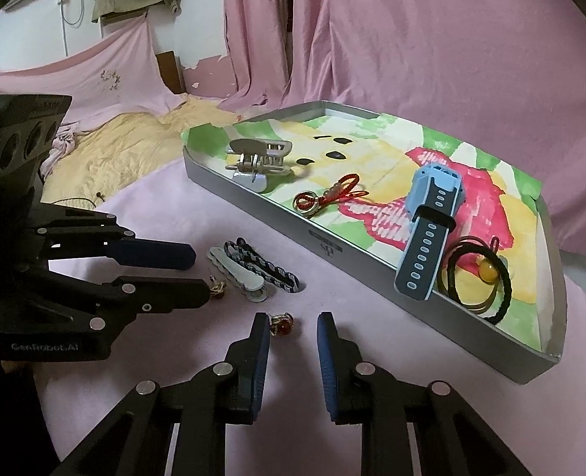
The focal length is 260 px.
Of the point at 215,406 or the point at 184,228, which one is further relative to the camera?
the point at 184,228

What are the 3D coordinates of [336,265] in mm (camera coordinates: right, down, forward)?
(27, 17, 157)

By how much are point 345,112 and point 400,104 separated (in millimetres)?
586

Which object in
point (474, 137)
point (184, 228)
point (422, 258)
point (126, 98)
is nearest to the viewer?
point (422, 258)

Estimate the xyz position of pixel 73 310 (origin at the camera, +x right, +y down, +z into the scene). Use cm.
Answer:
(-8.9, 2.7, 7.1)

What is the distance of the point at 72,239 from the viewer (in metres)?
0.111

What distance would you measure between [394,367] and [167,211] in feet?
0.699

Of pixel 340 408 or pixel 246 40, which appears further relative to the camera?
pixel 246 40

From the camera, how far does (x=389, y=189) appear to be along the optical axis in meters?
0.227

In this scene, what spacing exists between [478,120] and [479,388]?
2.902 ft

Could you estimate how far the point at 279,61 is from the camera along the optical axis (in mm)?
1146

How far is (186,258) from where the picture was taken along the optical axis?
0.514ft

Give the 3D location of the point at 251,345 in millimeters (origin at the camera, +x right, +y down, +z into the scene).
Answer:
(-16, 41, 90)

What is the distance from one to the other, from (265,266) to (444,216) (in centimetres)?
10.9

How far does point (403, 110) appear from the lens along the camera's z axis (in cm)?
76.3

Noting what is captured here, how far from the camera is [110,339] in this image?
76 mm

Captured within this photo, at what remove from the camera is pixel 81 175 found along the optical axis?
0.895 metres

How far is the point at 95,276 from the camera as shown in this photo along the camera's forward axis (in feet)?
0.506

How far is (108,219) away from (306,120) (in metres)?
0.300

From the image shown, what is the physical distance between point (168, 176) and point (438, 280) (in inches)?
10.92

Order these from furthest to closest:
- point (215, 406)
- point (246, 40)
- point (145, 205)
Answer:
point (246, 40)
point (145, 205)
point (215, 406)

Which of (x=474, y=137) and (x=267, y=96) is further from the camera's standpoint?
(x=267, y=96)

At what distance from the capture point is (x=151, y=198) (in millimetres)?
226
